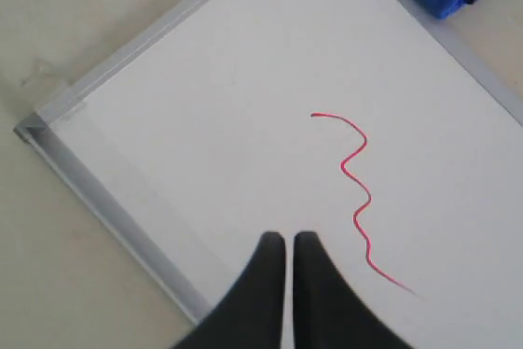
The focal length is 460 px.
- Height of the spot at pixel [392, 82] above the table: 0.0 cm.
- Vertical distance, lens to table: 35.0 cm.
